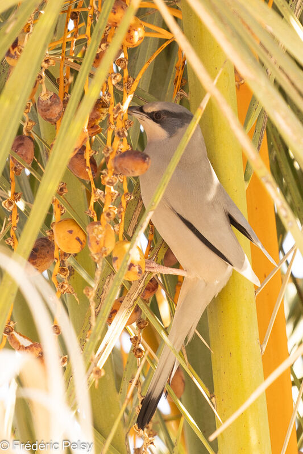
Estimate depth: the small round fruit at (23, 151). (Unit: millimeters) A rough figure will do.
504 millimeters
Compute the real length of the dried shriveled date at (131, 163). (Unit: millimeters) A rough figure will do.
22 millimeters
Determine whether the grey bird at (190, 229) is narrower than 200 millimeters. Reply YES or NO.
YES
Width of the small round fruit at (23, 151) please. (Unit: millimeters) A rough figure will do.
14 millimeters
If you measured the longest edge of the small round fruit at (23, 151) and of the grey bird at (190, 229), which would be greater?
the grey bird
